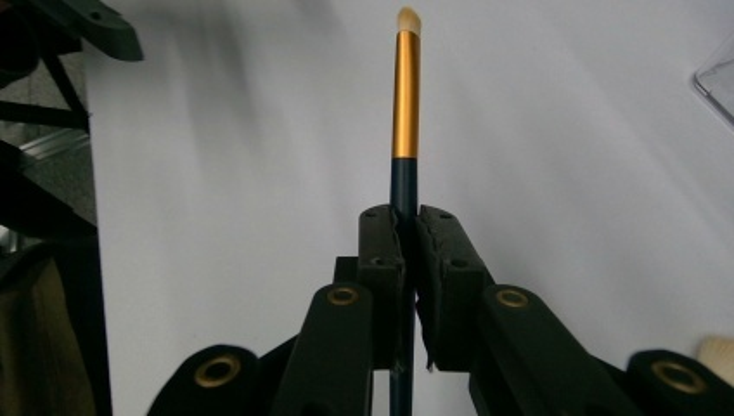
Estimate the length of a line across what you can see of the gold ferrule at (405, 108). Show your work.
Physical size ~ 3.1 cm
Opposite edges: (405, 157), (407, 32)
Apparent size = sqrt((407 - 405)**2 + (157 - 32)**2) = 125 px
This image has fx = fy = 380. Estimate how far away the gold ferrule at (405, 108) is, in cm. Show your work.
Depth = focal length * physical size / apparent size = 380 * 3.1 / 125 = 9.4 cm
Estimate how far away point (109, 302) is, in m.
0.190
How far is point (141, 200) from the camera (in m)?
0.211
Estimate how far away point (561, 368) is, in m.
0.051
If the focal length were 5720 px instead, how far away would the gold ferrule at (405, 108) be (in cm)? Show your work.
Depth = focal length * physical size / apparent size = 5720 * 3.1 / 125 = 141.9 cm
